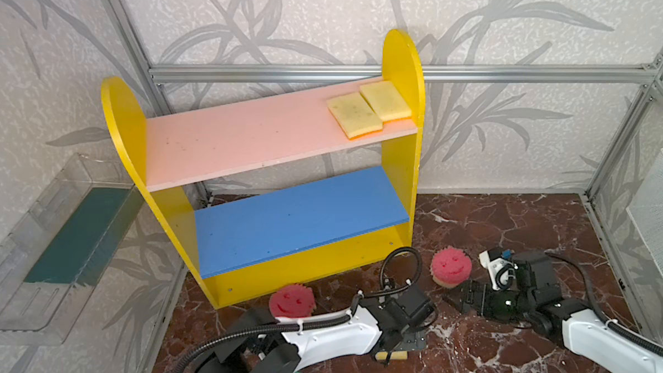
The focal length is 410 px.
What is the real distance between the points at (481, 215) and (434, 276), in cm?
27.4
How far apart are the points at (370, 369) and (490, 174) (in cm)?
68.8
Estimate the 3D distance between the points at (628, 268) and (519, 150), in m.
0.440
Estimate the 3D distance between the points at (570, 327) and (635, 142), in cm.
73.0
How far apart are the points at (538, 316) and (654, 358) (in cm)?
18.5
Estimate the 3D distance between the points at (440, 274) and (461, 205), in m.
0.289
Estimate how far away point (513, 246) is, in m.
1.116
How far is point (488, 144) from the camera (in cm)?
116.0
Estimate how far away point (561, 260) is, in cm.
79.2
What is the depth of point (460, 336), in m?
0.947
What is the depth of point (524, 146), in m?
1.168
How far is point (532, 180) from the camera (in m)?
1.267
